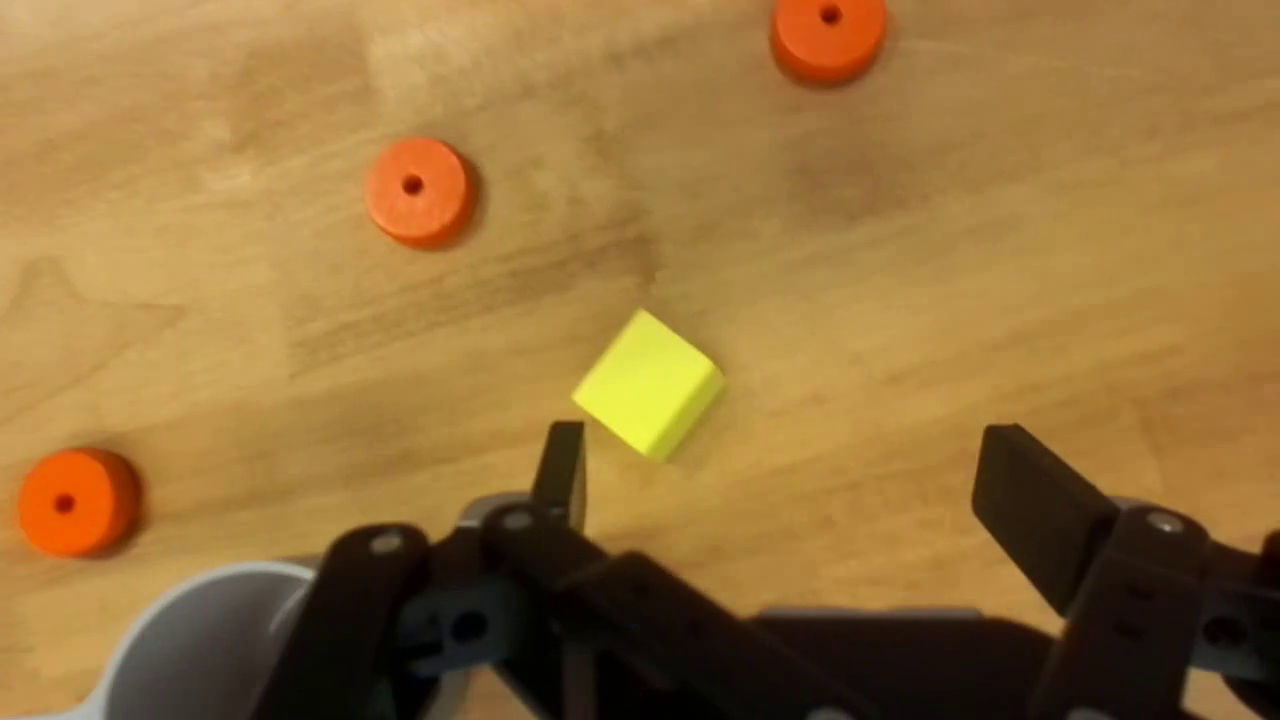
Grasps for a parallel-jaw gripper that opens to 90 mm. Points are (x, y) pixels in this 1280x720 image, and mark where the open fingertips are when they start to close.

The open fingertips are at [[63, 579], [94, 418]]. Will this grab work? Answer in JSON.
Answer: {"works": true}

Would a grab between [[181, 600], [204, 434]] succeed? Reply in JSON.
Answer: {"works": false, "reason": "misses"}

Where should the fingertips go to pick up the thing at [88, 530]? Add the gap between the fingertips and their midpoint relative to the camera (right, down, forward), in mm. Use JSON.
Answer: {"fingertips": [[85, 419], [91, 585]], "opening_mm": 57, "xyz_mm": [-192, 48, 254]}

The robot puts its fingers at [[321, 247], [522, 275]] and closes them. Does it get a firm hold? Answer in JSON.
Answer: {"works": false, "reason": "slips"}

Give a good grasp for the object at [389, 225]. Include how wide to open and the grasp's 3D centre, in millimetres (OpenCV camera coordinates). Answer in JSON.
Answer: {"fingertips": [[372, 261], [479, 131]], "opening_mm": 58, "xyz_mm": [-75, -58, 253]}

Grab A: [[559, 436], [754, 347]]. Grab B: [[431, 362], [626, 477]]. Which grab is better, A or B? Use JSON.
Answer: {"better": "A", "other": "slips"}

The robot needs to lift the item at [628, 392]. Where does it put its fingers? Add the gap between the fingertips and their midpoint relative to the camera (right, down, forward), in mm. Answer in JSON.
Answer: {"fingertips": [[588, 339], [723, 442]], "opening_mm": 55, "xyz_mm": [4, 8, 235]}

